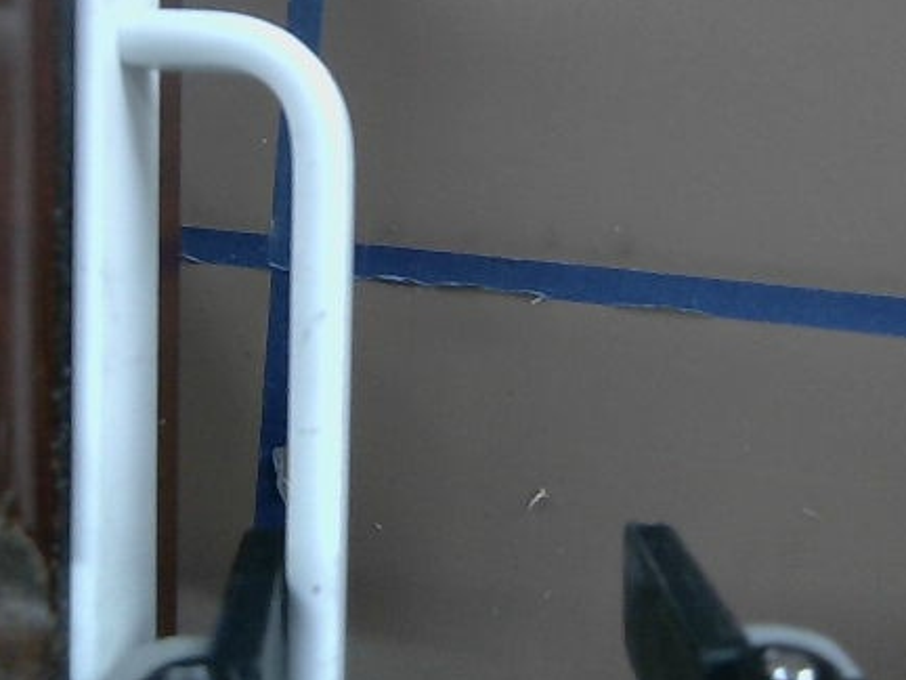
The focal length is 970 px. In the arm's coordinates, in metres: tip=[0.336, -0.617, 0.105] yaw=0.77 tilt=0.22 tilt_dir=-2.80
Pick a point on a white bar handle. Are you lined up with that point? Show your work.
White bar handle: pixel (128, 40)
Spot straight below the gripper: (509, 437)
Offset right in the image ≈ -0.039 m
Offset up in the image ≈ 0.084 m
Image right, in the arm's axes = (cos(yaw), sin(yaw)) = (cos(0.77), sin(0.77)) = (0.718, 0.696)
Image up, in the arm's axes = (-sin(yaw), cos(yaw)) = (-0.696, 0.718)
Move = offset right · image right + offset up · image up = -0.039 · (0.718, 0.696) + 0.084 · (-0.696, 0.718) = (-0.086, 0.033) m
Goal = tip + move = (0.336, -0.617) + (-0.086, 0.033) = (0.250, -0.584) m
Length of the move = √((-0.086)² + 0.033²) = 0.092 m
Lined up (within 0.02 m)? 0.092 ≥ 0.02, so no
